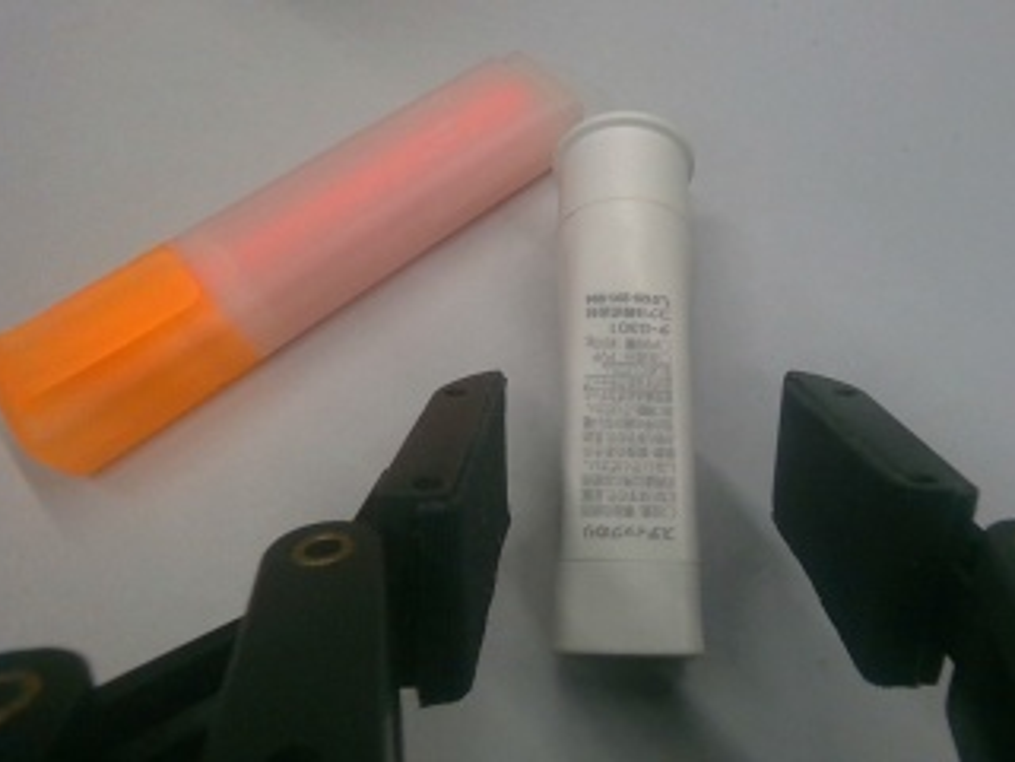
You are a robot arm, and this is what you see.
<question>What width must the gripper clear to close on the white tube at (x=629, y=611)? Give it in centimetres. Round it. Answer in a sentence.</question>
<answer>It's about 2 centimetres across.</answer>
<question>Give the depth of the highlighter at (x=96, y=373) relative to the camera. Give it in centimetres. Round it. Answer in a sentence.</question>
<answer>It's 11 centimetres away.</answer>
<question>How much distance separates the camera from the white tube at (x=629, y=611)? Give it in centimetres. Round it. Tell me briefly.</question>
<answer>Approximately 9 centimetres.</answer>
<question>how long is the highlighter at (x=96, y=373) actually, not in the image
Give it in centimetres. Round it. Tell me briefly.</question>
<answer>Estimated 12 centimetres.</answer>
